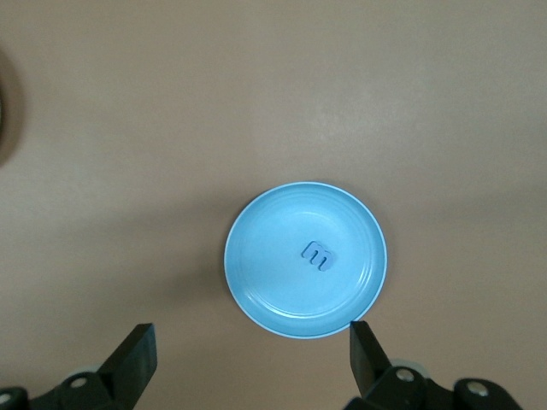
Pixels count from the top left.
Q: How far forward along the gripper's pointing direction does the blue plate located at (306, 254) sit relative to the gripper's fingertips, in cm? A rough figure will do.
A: 25 centimeters.
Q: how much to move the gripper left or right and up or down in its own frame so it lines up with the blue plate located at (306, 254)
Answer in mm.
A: 52 millimeters right, 29 millimeters down.
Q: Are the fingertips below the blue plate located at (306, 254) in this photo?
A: Yes.
